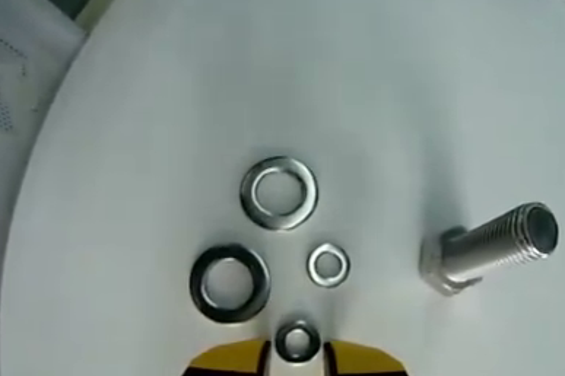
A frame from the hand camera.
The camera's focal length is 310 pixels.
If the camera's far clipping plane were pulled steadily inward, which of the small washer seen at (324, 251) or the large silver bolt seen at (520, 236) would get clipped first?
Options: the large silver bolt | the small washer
the small washer

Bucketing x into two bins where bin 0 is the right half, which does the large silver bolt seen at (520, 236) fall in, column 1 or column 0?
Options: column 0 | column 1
column 0

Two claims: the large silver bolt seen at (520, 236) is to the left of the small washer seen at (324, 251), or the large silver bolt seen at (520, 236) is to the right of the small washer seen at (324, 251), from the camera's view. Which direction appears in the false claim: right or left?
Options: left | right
left

